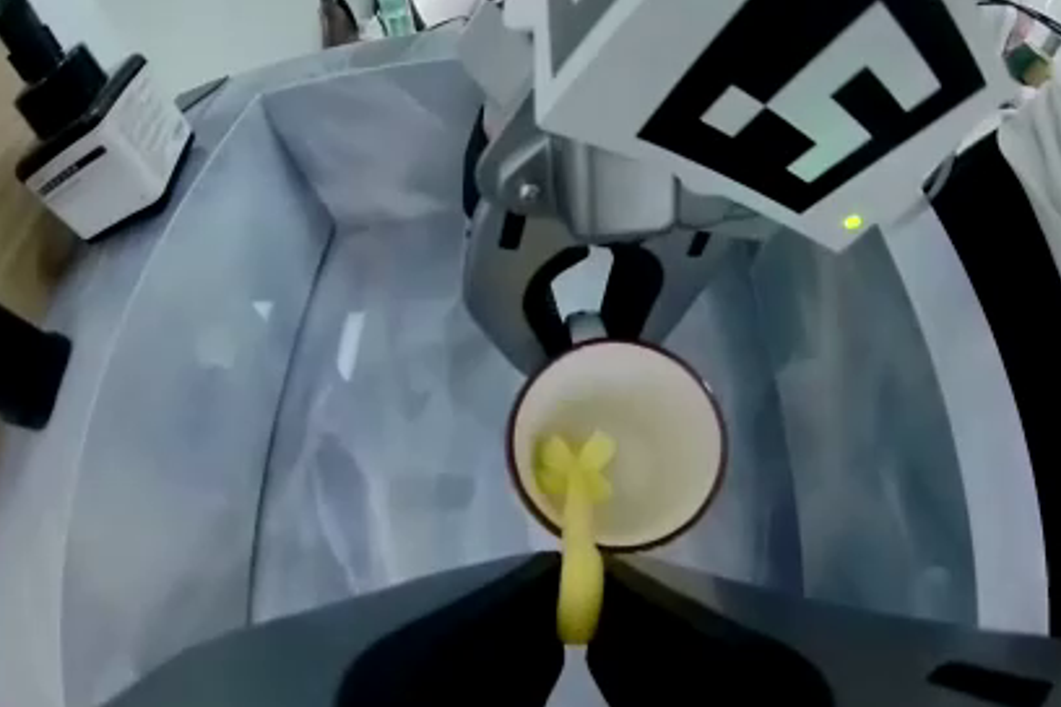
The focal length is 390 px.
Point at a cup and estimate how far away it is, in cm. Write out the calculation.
Position in the image: (641, 393)
Opposite edges: (514, 411), (722, 477)
Size in the image = √((722 − 514)² + (477 − 411)²) = 218 px
Physical size ≈ 7.8 cm
Distance = focal length × physical size ÷ size in the image = 390 × 7.8 ÷ 218 = 14.0 cm
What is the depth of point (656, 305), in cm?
15.7
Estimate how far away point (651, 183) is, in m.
0.112
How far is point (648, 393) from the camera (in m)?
0.150
